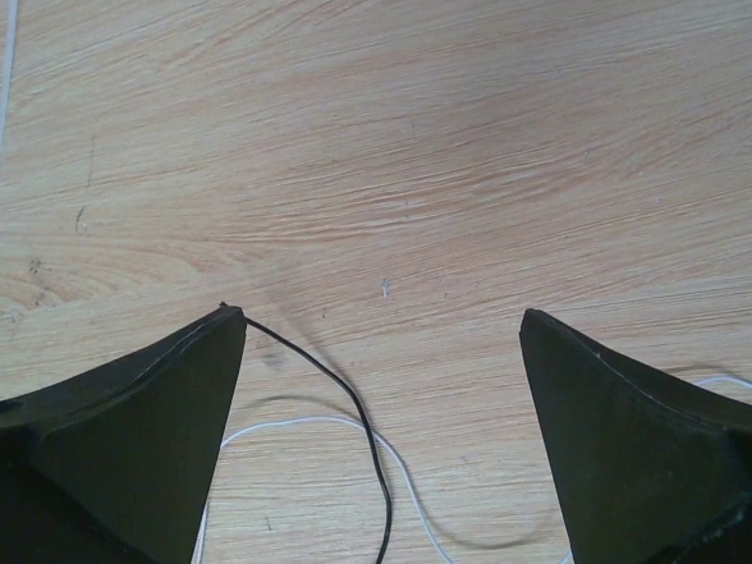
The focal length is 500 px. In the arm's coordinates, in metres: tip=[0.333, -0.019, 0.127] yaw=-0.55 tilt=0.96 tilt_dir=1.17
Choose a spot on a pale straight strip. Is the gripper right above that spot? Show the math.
Pale straight strip: pixel (12, 46)
Where the gripper would land: (434, 308)
Error right in the picture ≈ -0.264 m
Error up in the picture ≈ 0.163 m
Picture right, in the arm's axes = (cos(yaw), sin(yaw)) = (cos(-0.55), sin(-0.55)) = (0.853, -0.523)
Picture up, in the arm's axes = (-sin(yaw), cos(yaw)) = (0.523, 0.853)
Move = error right × picture right + error up × picture up = -0.264 × (0.853, -0.523) + 0.163 × (0.523, 0.853) = (-0.140, 0.277) m
Target = tip + move = (0.333, -0.019) + (-0.140, 0.277) = (0.193, 0.258) m
Length of the move = √((-0.140)² + 0.277²) = 0.310 m
Lined up (within 0.02 m)? 0.310 ≥ 0.02, so no
